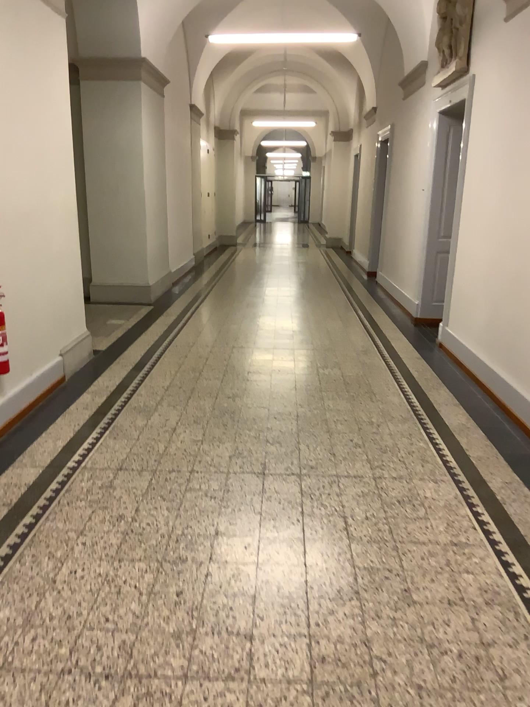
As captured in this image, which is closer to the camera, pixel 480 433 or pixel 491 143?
pixel 480 433

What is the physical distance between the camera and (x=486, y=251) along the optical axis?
4.78 metres

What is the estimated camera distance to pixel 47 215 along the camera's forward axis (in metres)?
4.30

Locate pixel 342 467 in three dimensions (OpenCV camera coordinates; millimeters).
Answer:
(441, 680, 3307)

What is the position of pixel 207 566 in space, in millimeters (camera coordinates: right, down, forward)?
(-234, 905, 2416)

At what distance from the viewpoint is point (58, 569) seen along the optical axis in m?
2.37

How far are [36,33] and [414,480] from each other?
3.91 metres

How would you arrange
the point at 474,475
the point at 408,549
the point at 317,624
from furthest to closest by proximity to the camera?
the point at 474,475 > the point at 408,549 > the point at 317,624

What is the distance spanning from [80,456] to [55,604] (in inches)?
50.0

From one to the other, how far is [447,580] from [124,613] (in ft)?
4.14

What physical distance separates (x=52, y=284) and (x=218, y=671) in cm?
329

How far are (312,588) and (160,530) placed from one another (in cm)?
76

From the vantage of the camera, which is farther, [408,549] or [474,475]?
[474,475]

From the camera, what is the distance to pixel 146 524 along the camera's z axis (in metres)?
2.70

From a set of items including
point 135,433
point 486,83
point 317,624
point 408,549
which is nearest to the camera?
point 317,624

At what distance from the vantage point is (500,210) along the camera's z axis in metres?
4.59

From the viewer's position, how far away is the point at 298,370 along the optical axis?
16.3 feet

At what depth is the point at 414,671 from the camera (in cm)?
191

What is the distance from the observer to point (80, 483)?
3055 millimetres

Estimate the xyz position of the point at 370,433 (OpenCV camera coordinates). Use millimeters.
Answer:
(680, 564, 3775)

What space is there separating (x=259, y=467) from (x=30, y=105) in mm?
2908

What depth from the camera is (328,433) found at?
148 inches
